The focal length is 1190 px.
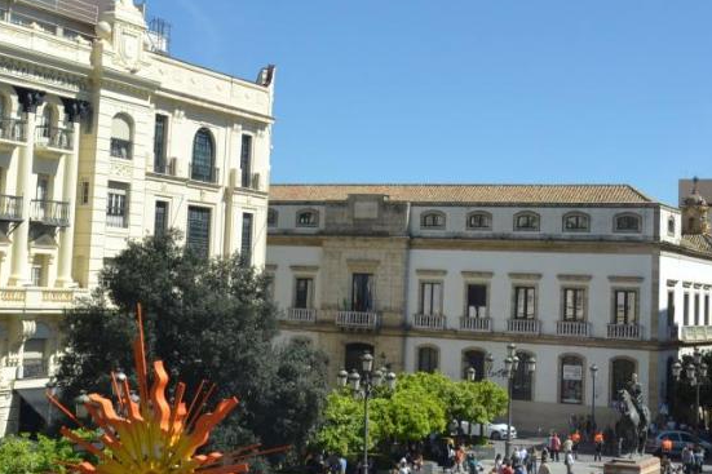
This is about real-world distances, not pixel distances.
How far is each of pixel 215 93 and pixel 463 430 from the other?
16475 millimetres

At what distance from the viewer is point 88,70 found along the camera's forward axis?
37.8 m

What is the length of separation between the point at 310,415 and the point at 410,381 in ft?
39.8

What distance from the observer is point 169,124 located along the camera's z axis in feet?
138

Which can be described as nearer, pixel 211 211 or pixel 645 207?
pixel 211 211

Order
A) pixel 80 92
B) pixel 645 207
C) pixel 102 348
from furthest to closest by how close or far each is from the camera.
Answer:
pixel 645 207 > pixel 80 92 > pixel 102 348

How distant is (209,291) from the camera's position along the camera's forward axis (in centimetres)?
3125

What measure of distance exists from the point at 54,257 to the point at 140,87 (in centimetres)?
652

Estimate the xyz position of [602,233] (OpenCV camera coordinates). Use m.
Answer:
(11.28, -0.20, 54.46)

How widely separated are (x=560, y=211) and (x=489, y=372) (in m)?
8.22

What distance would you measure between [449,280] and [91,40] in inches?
970

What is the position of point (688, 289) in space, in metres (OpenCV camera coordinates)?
(16.13, 2.54, 58.04)

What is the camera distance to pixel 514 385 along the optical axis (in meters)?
55.5

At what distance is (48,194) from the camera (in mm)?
37355

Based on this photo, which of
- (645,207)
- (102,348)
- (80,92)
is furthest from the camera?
(645,207)

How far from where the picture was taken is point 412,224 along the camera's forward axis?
5884 cm

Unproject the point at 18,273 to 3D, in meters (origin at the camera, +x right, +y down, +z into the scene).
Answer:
(-10.08, 1.06, 35.88)

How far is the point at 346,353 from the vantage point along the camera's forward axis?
5929 cm

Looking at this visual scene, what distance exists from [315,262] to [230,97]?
54.9 ft

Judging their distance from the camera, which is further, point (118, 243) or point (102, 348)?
point (118, 243)

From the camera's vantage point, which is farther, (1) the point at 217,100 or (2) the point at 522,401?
(2) the point at 522,401

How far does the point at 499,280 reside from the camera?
186ft

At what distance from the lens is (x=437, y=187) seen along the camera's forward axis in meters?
61.5
